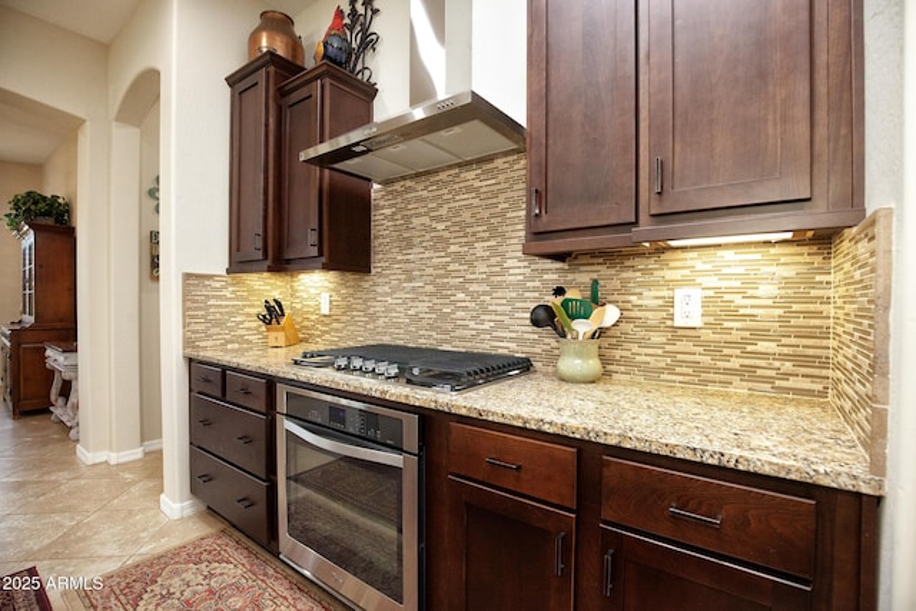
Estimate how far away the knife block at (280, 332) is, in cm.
253.5
